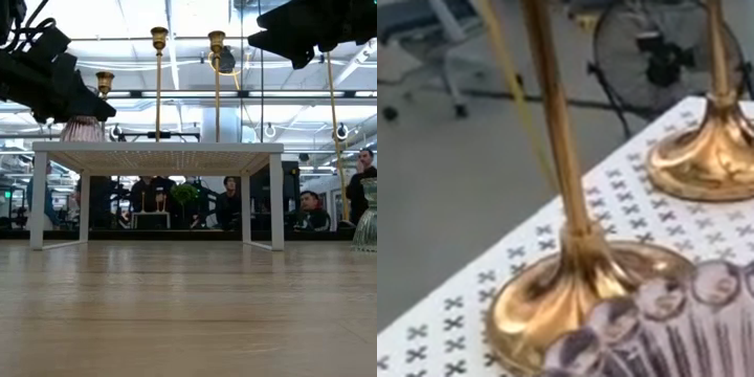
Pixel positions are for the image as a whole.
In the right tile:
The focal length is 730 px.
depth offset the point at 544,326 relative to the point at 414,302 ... -187.3 centimeters
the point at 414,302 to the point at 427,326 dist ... 190.0 centimeters
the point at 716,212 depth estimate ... 26.3 centimeters
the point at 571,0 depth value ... 445.9 centimeters
